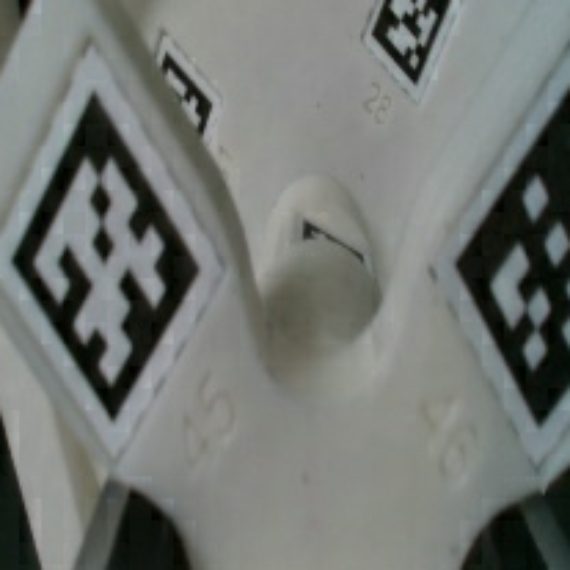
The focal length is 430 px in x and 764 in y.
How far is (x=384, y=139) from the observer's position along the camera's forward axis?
0.14 m

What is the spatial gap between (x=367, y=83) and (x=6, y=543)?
0.20 metres

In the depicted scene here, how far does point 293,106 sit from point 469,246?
9.3 cm

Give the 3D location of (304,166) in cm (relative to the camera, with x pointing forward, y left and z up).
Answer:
(13.9, -0.6, 2.1)

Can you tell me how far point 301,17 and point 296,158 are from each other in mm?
24

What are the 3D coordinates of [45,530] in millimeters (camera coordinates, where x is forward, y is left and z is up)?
(172, 94, -54)

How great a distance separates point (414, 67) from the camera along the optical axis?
132mm

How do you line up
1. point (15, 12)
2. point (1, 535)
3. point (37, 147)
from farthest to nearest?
point (1, 535) → point (15, 12) → point (37, 147)

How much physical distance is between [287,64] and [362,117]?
0.03 m

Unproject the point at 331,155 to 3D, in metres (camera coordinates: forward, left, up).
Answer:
(0.138, -0.015, 0.023)

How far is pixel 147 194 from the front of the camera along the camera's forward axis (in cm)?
4.9

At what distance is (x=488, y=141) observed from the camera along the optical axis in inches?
1.88

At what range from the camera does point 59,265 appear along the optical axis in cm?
5.1

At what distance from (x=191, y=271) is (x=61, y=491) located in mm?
148

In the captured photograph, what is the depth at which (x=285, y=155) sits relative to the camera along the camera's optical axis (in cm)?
13.9

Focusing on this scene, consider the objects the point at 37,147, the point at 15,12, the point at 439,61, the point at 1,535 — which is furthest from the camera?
the point at 1,535

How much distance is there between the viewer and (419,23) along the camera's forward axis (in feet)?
0.43

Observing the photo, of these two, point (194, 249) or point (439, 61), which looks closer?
point (194, 249)

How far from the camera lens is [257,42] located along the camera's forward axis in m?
0.13

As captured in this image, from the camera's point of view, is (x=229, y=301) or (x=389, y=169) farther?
(x=389, y=169)

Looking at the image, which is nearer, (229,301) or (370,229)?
(229,301)

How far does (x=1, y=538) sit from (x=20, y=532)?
1.0 centimetres

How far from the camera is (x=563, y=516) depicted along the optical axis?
188 millimetres
